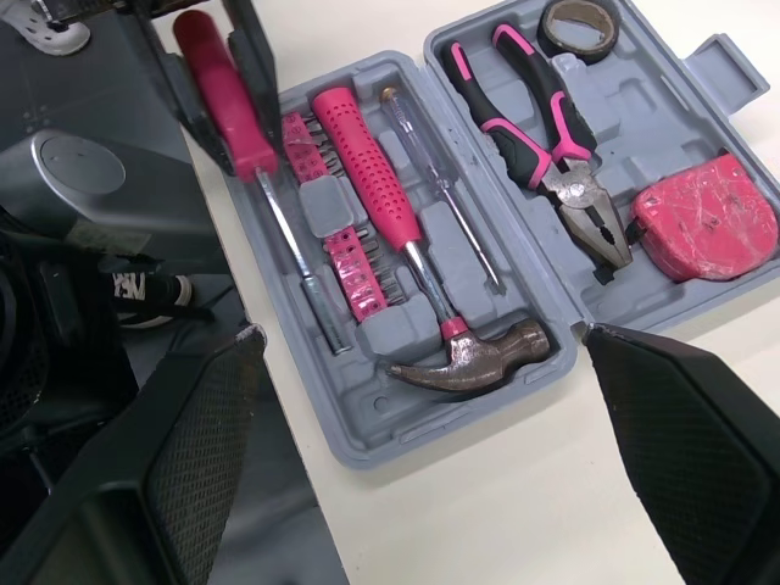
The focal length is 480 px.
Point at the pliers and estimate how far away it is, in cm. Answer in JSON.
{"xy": [580, 200], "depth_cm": 23.9}
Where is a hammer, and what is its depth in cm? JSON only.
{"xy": [480, 365], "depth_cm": 21.7}
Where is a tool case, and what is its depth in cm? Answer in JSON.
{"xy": [656, 110], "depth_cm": 25.8}
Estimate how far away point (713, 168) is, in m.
0.237
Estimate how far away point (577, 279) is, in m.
0.231
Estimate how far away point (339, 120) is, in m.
0.258
